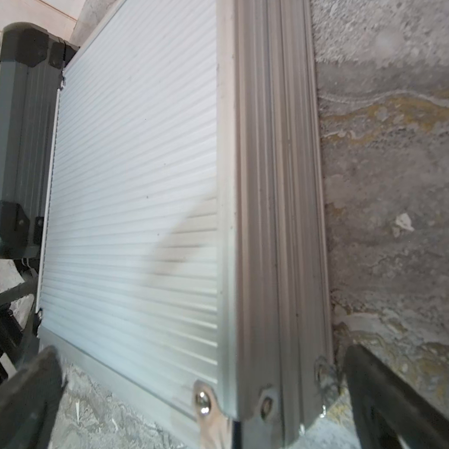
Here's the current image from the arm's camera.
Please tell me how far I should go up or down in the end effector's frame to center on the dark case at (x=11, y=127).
up: 24 mm

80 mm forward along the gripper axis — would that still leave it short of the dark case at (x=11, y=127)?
yes

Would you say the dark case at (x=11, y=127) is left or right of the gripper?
left

